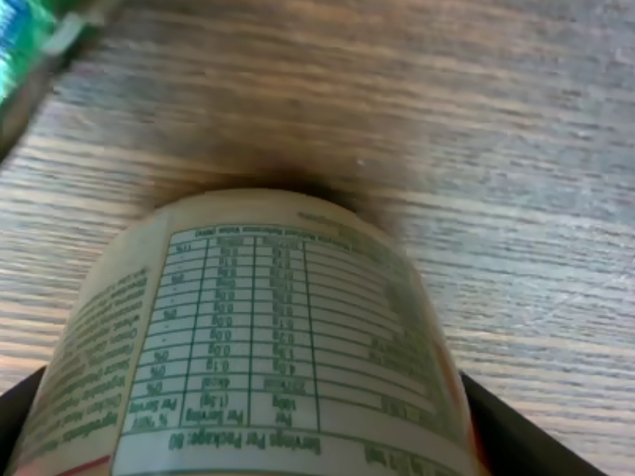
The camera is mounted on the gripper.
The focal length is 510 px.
[request] fingers -> the printed nutrition label near <256, 347>: lateral, vertical, depth?
(A) 0.001 meters right / 0.028 meters up / 0.022 meters back
(B) 0.001 meters right / 0.028 meters down / 0.022 meters back
[reply] A
